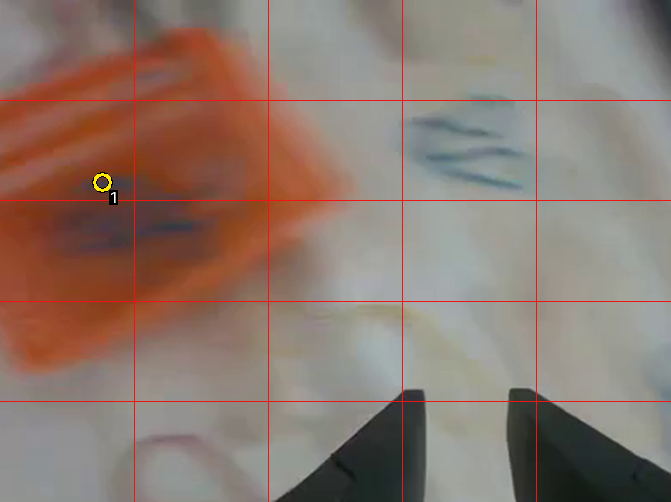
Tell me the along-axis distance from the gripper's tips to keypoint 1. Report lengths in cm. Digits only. 20.3
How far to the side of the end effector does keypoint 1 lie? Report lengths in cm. left by 17.6
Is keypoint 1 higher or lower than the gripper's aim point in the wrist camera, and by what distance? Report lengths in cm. up by 1.8
